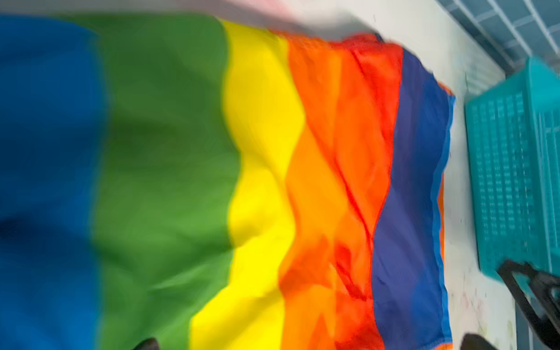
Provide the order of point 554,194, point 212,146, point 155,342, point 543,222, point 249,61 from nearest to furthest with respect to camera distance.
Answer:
point 155,342, point 212,146, point 249,61, point 543,222, point 554,194

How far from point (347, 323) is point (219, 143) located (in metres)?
0.19

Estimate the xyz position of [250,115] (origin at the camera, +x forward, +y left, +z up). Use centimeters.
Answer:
(20.4, 1.9, 3.7)

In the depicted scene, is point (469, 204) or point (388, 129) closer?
point (388, 129)

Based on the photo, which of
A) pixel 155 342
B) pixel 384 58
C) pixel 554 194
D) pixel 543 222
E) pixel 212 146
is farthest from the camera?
pixel 554 194

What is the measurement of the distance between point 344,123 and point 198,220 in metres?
0.15

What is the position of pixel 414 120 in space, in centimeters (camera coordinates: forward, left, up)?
(32.5, -15.1, 5.7)

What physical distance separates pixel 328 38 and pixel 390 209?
18.0cm

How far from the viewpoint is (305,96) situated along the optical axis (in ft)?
0.77

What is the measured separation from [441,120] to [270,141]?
0.25 m

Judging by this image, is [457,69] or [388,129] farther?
[457,69]

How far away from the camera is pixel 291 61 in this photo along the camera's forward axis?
0.23m

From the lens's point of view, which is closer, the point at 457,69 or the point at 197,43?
the point at 197,43

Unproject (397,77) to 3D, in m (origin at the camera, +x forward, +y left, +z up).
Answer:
(0.295, -0.120, 0.091)

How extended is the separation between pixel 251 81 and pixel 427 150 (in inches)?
9.49

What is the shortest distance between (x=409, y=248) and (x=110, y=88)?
0.30 meters

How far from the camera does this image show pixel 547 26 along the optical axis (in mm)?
523

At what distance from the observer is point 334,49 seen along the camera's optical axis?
10.03 inches

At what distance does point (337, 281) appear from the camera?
0.851 feet

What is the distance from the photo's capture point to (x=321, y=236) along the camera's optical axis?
248mm

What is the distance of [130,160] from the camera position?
164 millimetres

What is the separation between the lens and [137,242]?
16.5 cm

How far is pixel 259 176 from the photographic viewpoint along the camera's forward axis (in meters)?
0.20
